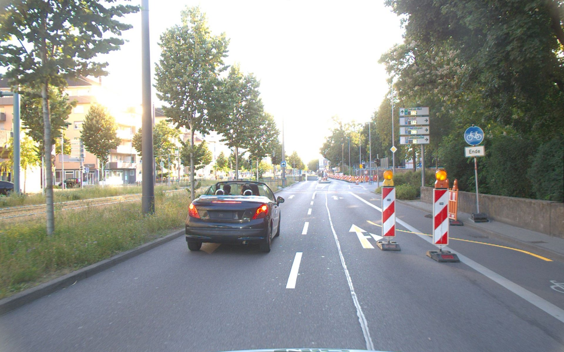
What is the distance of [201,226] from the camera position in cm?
872

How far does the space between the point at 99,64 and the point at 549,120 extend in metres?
15.1

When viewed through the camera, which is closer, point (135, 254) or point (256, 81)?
point (135, 254)

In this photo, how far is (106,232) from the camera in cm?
873

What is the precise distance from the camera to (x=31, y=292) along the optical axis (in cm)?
560

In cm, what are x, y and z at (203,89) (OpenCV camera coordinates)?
(-334, -319, 1904)

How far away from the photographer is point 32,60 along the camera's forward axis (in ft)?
27.7

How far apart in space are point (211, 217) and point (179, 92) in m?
9.61

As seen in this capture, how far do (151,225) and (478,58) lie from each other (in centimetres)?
913

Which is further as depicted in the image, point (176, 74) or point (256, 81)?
point (256, 81)

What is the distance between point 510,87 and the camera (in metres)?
16.0

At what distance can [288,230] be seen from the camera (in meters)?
13.0

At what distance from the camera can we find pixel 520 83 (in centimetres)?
1481

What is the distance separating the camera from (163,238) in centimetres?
1026

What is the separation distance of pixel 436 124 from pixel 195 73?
62.7 feet

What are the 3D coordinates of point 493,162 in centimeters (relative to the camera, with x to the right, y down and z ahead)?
(823, -39, 1883)

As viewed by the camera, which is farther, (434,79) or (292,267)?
(434,79)

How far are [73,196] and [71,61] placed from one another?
2254 cm

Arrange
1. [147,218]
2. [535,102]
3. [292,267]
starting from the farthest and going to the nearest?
[535,102], [147,218], [292,267]

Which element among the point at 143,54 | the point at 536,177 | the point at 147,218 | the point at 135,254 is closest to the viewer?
the point at 135,254

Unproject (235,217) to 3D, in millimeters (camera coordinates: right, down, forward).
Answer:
(-952, 778, 8782)

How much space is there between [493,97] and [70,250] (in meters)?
15.3

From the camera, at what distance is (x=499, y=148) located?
1779cm
